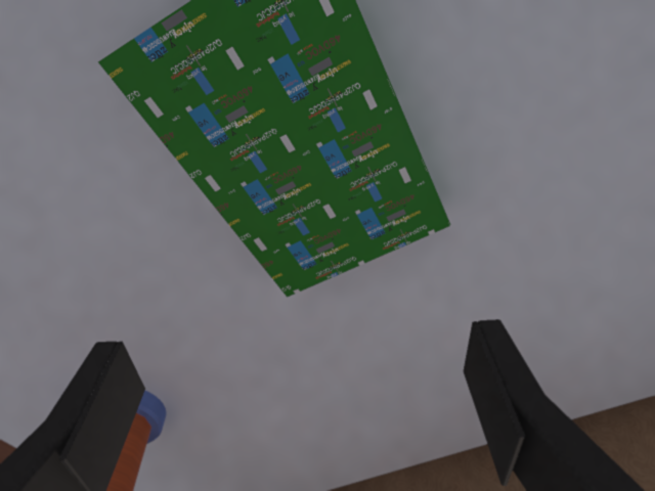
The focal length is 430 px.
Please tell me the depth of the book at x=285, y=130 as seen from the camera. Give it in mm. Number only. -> 264
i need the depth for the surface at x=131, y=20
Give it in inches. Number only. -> 9.9
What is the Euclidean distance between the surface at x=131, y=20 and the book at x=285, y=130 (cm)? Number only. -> 10.7
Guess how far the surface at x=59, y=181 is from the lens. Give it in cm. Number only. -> 30.7
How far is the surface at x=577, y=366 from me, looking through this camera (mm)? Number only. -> 464
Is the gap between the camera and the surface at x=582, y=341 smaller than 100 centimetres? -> Yes
